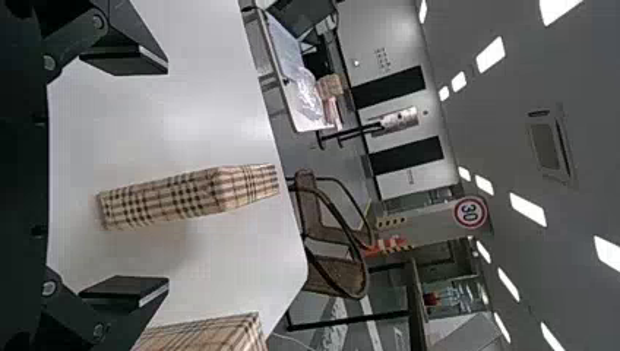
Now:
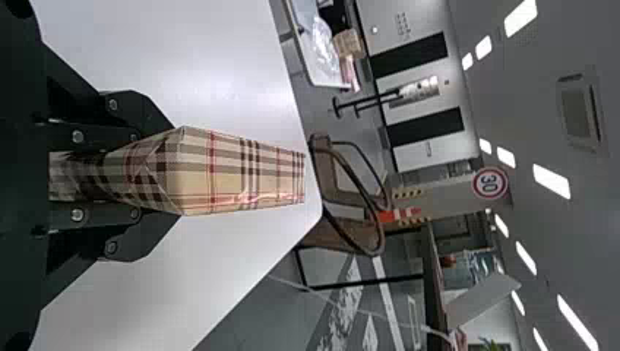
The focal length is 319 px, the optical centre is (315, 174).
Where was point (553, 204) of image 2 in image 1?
[530, 231]
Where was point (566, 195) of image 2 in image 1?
[542, 223]
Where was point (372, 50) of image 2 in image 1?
[354, 81]
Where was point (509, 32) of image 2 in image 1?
[481, 69]
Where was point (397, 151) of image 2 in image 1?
[379, 179]
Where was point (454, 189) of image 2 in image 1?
[436, 218]
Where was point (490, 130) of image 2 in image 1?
[468, 159]
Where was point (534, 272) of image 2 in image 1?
[517, 298]
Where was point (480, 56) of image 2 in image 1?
[456, 89]
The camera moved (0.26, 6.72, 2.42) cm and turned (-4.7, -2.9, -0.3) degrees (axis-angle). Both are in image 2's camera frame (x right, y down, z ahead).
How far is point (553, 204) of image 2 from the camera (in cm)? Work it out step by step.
Same point in image 1: (530, 231)
Lens distortion: small
Corrected for the turn = (530, 231) rotated by (4.7, 2.9, 0.3) degrees = (551, 207)
Disparity in y = 207 − 204 = 3 px, too small to triangulate
Estimated depth ≈ 485.1 cm
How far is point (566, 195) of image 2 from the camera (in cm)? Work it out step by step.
Same point in image 1: (542, 223)
Lens distortion: small
Corrected for the turn = (542, 223) rotated by (4.7, 2.9, 0.3) degrees = (565, 199)
Disparity in y = 199 − 195 = 4 px, too small to triangulate
Estimated depth ≈ 427.7 cm
